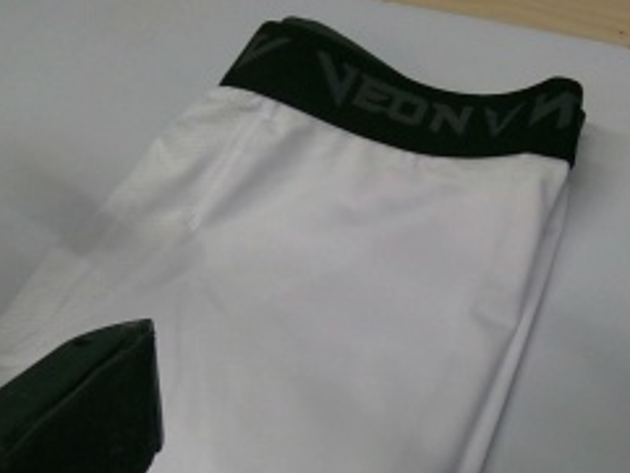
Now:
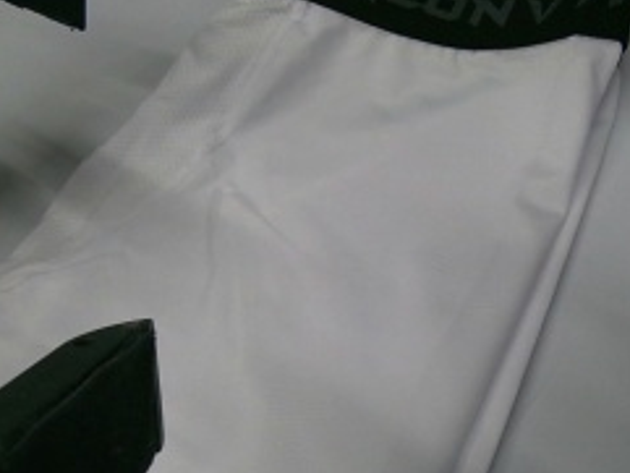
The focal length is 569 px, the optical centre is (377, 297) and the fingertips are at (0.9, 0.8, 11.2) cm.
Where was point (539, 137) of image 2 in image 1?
[492, 248]
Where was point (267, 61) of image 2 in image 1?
[237, 157]
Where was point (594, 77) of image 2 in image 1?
[544, 194]
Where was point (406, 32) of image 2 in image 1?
[369, 135]
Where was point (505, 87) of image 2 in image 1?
[463, 195]
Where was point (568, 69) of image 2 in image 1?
[520, 184]
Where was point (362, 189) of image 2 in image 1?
[326, 291]
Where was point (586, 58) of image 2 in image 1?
[536, 176]
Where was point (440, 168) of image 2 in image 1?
[400, 273]
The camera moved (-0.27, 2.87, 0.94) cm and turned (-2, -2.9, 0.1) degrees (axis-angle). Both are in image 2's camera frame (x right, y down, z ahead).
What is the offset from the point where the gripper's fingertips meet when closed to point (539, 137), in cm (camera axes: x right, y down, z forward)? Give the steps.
Same point in image 1: (492, 248)
Lens distortion: small
With the camera's turn undone = (492, 248) rotated by (2, 2.9, -0.1) degrees = (523, 227)
Parallax in y = 227 - 137 = 90 px
Pixels from centre = 227 - 297 = -70 px
Depth = (focal length * move down - pixels from centre * move ahead) / parallax = (569 * 2.87 - (-70) * 0.94) / 90 = (1633.03 - (-65.8)) / 90 = 1698.83 / 90 = 18.9 cm
Right of the camera = (x - centre x) * depth / focal length = (539 - 377) * 18.9 / 569 = 5.4 cm
Down from the camera = (y - centre y) * depth / focal length = (137 - 297) * 18.9 / 569 = -5.3 cm
Offset = (right, down, depth) - fingertips = (5.4, -5.3, 18.9) - (0.9, 0.8, 11.2) = (4.5, -6.1, 7.7) cm
Between the fingers? no
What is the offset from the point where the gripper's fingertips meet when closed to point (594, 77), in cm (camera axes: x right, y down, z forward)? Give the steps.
Same point in image 1: (544, 194)
Lens distortion: small
With the camera's turn undone = (544, 194) rotated by (2, 2.9, -0.1) degrees = (577, 171)
Parallax in y = 171 - 77 = 94 px
Pixels from centre = 171 - 297 = -126 px
Depth = (focal length * move down - pixels from centre * move ahead) / parallax = (569 * 2.87 - (-126) * 0.94) / 94 = (1633.03 - (-118.44)) / 94 = 1751.47 / 94 = 18.6 cm
Right of the camera: about 7.2 cm
Down from the camera: about -7.3 cm
Offset = (right, down, depth) - fingertips = (7.2, -7.3, 18.6) - (0.9, 0.8, 11.2) = (6.3, -8.1, 7.4) cm
Between the fingers? no
